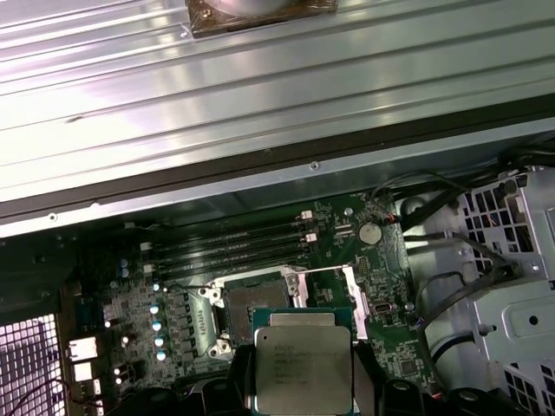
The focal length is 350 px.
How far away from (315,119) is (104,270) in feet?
0.838

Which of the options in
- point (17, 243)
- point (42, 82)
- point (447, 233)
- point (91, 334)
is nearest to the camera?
point (17, 243)

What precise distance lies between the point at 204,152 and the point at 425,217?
229 millimetres

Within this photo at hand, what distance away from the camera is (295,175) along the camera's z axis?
0.175 meters

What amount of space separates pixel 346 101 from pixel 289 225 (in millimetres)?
147

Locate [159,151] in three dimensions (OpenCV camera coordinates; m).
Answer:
(-0.123, -0.065, 0.360)

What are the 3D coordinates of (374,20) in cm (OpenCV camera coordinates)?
(10.4, -20.6, 36.3)

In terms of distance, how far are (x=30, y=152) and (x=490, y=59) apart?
49.5cm

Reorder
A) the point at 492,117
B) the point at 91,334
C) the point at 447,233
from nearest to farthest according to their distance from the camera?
the point at 492,117
the point at 91,334
the point at 447,233

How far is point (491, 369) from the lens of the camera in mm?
311

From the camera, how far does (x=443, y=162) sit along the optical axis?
264 millimetres

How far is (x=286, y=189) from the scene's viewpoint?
0.256 metres

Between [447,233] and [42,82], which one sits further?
[42,82]

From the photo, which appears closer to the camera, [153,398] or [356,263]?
[153,398]

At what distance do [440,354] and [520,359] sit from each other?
8.7cm

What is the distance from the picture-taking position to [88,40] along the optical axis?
1.239 feet

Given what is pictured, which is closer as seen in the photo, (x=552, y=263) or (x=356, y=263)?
(x=552, y=263)

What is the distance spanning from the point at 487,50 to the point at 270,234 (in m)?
0.296

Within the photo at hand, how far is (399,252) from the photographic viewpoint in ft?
1.029

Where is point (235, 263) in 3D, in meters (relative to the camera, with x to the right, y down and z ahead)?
(-0.037, 0.047, 0.315)

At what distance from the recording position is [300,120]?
0.357m

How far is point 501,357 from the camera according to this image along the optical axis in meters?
0.224

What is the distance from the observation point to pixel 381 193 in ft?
1.044
